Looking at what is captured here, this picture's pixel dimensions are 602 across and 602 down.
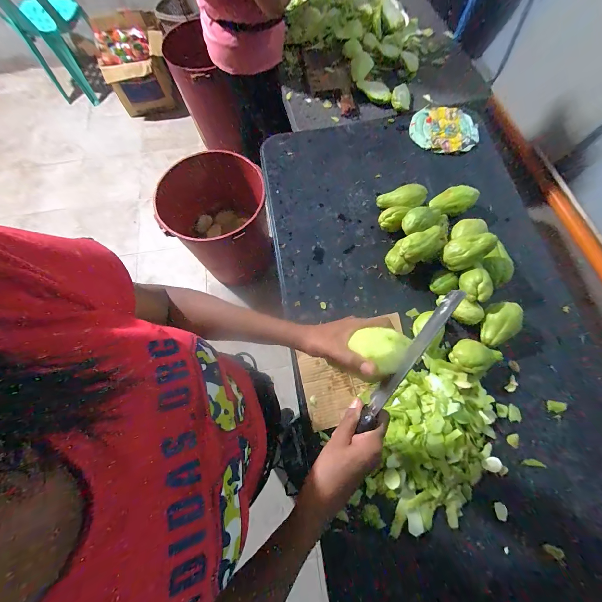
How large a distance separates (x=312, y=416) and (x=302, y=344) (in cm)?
30.3

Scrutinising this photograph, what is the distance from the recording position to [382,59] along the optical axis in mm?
1046

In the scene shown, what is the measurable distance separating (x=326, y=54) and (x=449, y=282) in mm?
1091

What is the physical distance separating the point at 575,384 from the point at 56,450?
3.143 ft

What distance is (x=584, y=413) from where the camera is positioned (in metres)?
0.60

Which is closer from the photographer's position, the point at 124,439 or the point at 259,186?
the point at 124,439

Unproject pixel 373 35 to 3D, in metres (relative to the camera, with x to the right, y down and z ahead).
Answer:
(0.290, -1.061, 1.038)

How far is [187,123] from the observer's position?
197.6 cm

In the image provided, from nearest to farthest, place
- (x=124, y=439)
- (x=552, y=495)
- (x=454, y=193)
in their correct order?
(x=124, y=439), (x=552, y=495), (x=454, y=193)

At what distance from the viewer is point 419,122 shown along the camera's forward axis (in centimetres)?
88.2

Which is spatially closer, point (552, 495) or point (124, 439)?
point (124, 439)

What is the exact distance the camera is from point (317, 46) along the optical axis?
1052 millimetres

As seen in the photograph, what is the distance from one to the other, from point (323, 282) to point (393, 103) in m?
0.72

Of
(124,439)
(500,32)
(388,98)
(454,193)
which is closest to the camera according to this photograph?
(124,439)

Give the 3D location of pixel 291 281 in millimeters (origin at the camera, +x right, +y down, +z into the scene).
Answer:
(-26, -56, 722)

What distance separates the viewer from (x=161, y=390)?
219 mm

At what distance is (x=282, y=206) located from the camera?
2.601 feet

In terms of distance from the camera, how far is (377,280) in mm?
709

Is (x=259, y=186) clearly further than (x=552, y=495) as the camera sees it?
Yes

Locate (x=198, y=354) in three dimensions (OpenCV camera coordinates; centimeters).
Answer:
(-10.2, 5.3, 25.7)

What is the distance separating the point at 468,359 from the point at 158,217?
44.88 inches

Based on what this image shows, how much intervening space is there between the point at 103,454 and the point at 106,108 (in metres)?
2.78

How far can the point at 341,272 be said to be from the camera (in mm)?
725
